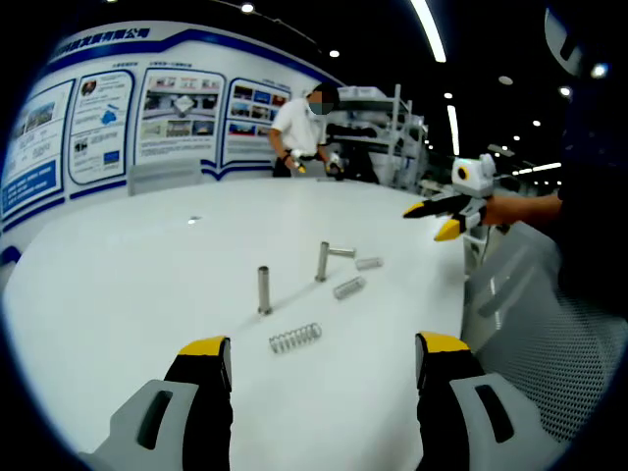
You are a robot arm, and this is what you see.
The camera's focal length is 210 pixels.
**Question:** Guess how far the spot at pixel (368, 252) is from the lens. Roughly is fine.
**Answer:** 410 millimeters

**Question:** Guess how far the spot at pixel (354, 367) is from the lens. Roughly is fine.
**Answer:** 168 millimeters

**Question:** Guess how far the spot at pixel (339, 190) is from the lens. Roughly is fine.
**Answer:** 1100 millimeters

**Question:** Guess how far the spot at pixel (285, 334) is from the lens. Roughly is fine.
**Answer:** 195 millimeters

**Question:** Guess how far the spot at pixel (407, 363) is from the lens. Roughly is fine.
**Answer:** 172 millimeters

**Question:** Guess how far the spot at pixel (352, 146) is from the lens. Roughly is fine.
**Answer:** 2280 millimeters

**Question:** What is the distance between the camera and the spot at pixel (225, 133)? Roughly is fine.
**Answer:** 1905 millimeters

